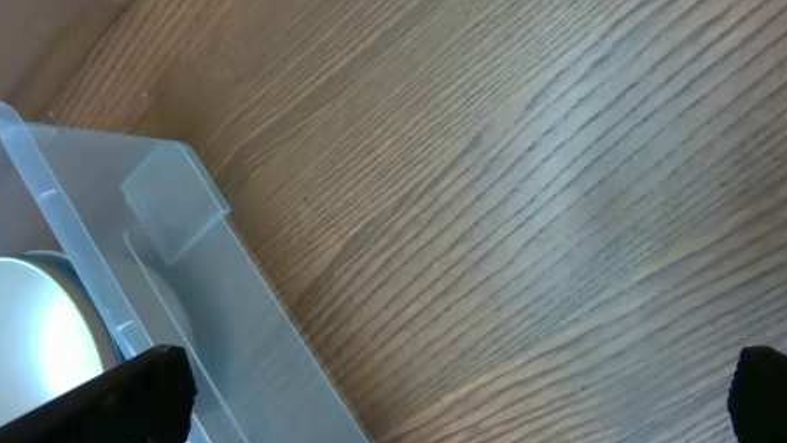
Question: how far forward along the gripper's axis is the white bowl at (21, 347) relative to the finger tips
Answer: 9.0 inches

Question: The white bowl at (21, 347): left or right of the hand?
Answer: Left

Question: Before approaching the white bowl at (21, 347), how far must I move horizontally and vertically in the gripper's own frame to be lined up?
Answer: 11.8 inches to the left and 7.9 inches down

